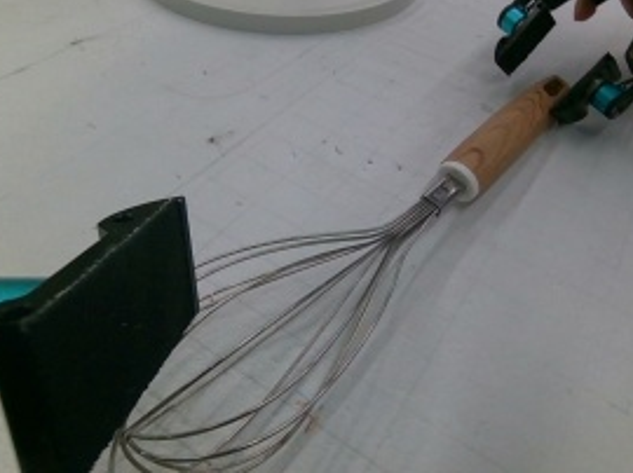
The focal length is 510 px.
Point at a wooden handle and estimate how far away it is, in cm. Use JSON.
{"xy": [488, 151], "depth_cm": 23.1}
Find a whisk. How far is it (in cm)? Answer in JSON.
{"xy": [205, 432], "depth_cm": 14.8}
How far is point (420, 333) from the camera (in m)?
0.18
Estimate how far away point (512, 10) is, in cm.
28.4
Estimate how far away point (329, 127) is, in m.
0.26
